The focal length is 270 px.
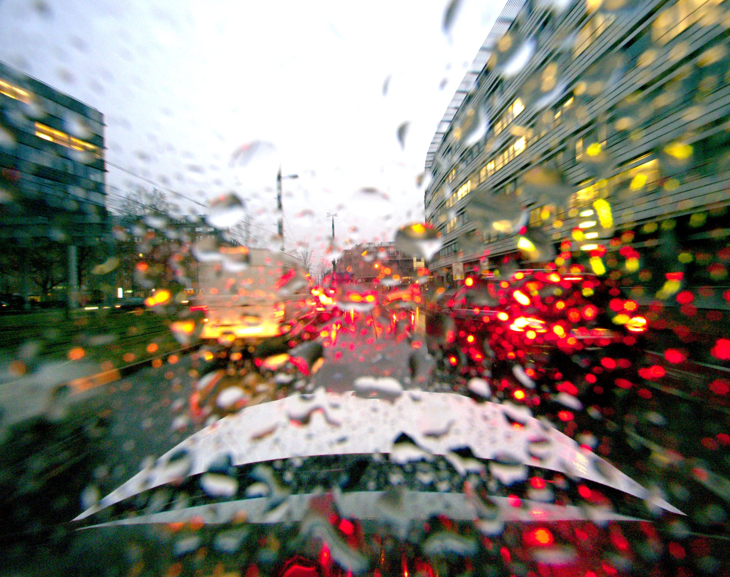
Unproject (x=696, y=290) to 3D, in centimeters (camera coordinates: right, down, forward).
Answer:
(1497, 18, 1254)

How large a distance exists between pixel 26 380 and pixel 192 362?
4.06 meters

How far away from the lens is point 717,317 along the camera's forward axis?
10303mm

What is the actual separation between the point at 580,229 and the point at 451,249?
1779 centimetres

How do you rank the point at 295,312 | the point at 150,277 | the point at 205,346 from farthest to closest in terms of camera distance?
the point at 150,277
the point at 295,312
the point at 205,346

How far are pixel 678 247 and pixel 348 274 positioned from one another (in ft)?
78.3

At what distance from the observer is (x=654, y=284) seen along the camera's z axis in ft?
47.9

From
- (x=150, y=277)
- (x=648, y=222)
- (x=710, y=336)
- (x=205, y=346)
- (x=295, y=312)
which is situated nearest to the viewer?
(x=205, y=346)

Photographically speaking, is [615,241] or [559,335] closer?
[559,335]

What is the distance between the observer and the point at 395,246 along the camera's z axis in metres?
56.2

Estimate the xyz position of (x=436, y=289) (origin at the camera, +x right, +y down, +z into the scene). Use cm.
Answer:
(772, 34, 3187)

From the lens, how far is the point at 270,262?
621 cm

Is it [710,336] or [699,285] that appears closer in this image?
[710,336]

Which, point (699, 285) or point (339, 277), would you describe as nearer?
point (699, 285)

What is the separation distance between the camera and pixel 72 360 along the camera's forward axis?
7.46 ft

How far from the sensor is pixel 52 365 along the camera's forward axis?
86.2 inches

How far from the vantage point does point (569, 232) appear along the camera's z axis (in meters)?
13.8

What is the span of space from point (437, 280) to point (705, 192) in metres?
21.6

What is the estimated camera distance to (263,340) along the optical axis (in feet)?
19.9

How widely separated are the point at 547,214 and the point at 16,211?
50438 mm

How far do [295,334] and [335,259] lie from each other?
77.7 feet

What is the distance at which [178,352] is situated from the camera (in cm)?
634

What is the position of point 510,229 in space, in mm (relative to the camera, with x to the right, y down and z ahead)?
(11421, -4611, 22204)
